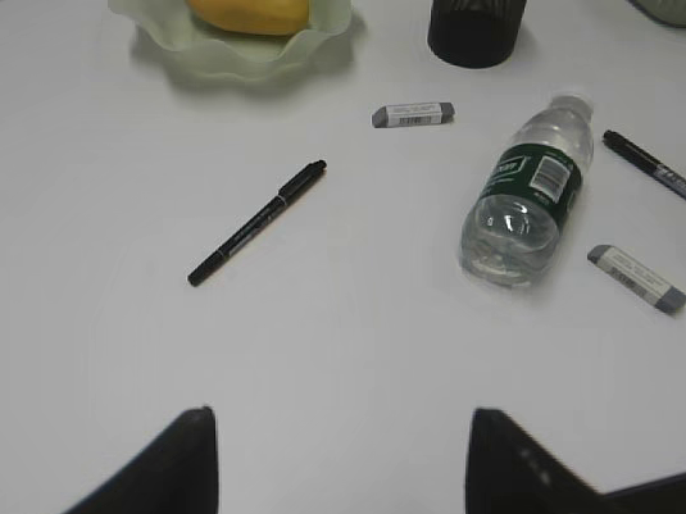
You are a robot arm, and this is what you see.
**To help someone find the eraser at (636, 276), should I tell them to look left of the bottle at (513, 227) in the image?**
no

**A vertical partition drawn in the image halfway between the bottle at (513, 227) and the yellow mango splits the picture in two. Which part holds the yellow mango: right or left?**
left

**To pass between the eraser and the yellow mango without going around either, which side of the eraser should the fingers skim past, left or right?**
left

